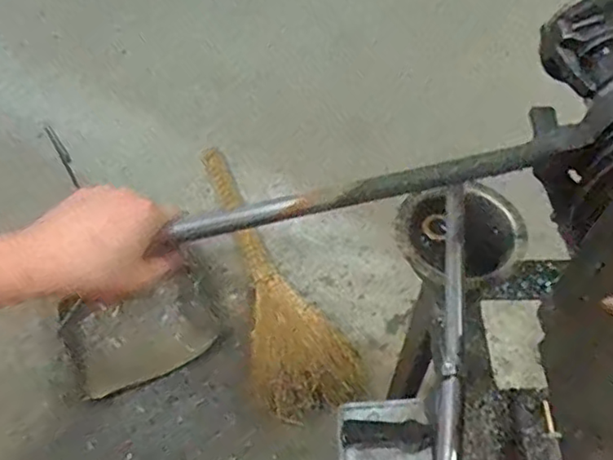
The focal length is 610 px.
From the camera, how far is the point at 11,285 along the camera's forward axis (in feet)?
1.300

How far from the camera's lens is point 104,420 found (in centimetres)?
134.0

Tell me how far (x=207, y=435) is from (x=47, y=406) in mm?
351

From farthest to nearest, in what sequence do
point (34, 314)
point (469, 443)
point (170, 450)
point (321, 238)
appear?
point (321, 238)
point (34, 314)
point (170, 450)
point (469, 443)

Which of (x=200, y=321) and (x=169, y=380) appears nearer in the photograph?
(x=169, y=380)

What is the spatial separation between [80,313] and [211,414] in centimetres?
39.9

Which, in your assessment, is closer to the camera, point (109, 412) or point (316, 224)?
point (109, 412)

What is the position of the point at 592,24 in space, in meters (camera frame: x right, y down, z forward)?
(0.246, -0.178, 0.516)

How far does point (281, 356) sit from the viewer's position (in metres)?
1.358

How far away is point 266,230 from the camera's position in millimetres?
1592

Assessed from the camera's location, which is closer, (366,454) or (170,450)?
(366,454)

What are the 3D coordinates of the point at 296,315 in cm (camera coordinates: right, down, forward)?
(-2.3, 19.6, 141.8)

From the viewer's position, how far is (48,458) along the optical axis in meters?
1.285

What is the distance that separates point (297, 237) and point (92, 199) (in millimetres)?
1156

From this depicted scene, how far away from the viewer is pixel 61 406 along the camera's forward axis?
135.6 centimetres

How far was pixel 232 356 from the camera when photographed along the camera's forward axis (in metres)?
1.401

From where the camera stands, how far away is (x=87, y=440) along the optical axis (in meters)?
1.316

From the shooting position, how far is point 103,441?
4.322 feet

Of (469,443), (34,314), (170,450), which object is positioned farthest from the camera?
(34,314)

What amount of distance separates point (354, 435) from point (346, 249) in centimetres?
98.4

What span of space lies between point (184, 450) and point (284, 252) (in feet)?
1.729

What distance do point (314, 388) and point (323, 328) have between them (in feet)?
0.452

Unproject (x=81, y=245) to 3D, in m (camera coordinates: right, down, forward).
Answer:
(-0.149, 0.011, 0.419)
